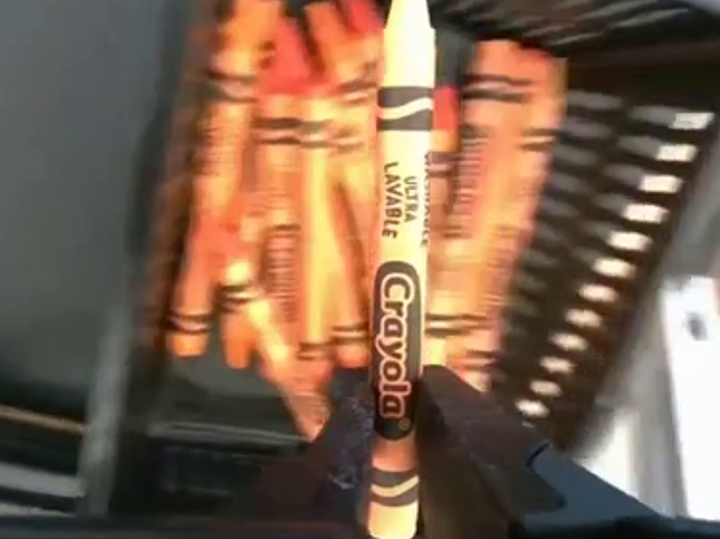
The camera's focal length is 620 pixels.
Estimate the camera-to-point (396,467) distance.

Around 9.3 centimetres

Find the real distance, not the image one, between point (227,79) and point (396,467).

Around 9.0 centimetres

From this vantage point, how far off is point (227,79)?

Around 13.5 centimetres

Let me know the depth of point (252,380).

Around 18.1 centimetres

